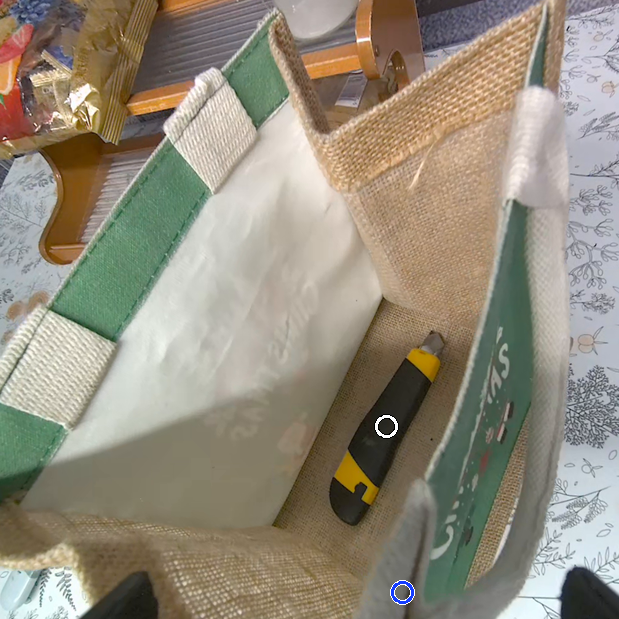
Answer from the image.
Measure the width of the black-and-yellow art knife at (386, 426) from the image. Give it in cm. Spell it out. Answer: Four centimetres.
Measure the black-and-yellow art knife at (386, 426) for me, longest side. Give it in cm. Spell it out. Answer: Sixteen centimetres.
